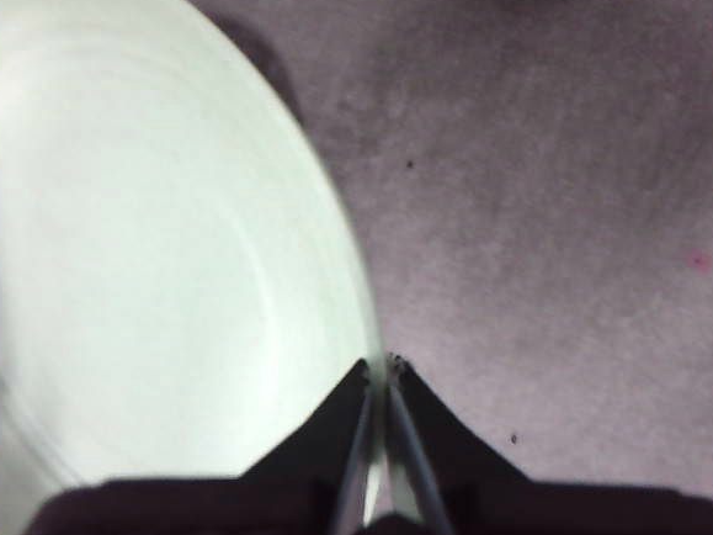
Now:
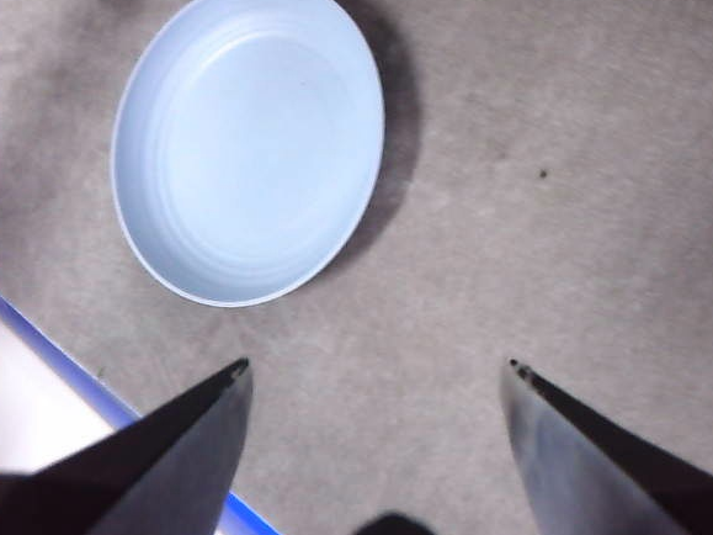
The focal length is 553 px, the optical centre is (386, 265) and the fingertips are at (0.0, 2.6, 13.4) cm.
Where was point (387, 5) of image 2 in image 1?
[261, 27]
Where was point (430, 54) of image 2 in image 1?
[304, 68]
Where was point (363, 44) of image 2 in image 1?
[246, 66]
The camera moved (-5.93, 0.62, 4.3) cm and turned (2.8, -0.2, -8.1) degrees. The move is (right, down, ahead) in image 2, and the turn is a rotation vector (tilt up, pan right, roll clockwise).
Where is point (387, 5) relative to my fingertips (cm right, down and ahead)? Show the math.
Same point in image 1: (261, 27)
Lens distortion: small
Corrected for the turn = (261, 27) rotated by (-2.8, 0.2, 8.1) degrees = (298, 44)
Parallax in x = 298 - 387 = -89 px
Pixels from centre = 298 - 386 = -88 px
Depth = (focal length · move right - pixels from centre · move ahead) / parallax = (553 · (-5.93) - (-88) · 4.3) / (-89) = (-3279.29 - (-378.4)) / (-89) = -2900.89 / (-89) = 32.6 cm
Right of the camera = (x - centre x) · depth / focal length = (387 - 386) · 32.6 / 553 = 0.1 cm
Down from the camera = (y - centre y) · depth / focal length = (5 - 265) · 32.6 / 553 = -15.3 cm
Offset = (right, down, depth) - fingertips = (0.1, -15.3, 32.6) - (0.0, 2.6, 13.4) = (0.1, -17.9, 19.2) cm
Between the fingers? no
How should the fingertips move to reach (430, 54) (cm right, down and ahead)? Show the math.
Same point in image 1: (304, 68)
Lens distortion: small
Corrected for the turn = (304, 68) rotated by (-2.8, 0.2, 8.1) degrees = (333, 89)
Parallax in x = 333 - 430 = -97 px
Pixels from centre = 333 - 386 = -53 px
Depth = (focal length · move right - pixels from centre · move ahead) / parallax = (553 · (-5.93) - (-53) · 4.3) / (-97) = (-3279.29 - (-227.9)) / (-97) = -3051.39 / (-97) = 31.5 cm
Right of the camera = (x - centre x) · depth / focal length = (430 - 386) · 31.5 / 553 = 2.5 cm
Down from the camera = (y - centre y) · depth / focal length = (54 - 265) · 31.5 / 553 = -12.0 cm
Offset = (right, down, depth) - fingertips = (2.5, -12.0, 31.5) - (0.0, 2.6, 13.4) = (2.5, -14.6, 18.1) cm
Between the fingers? no
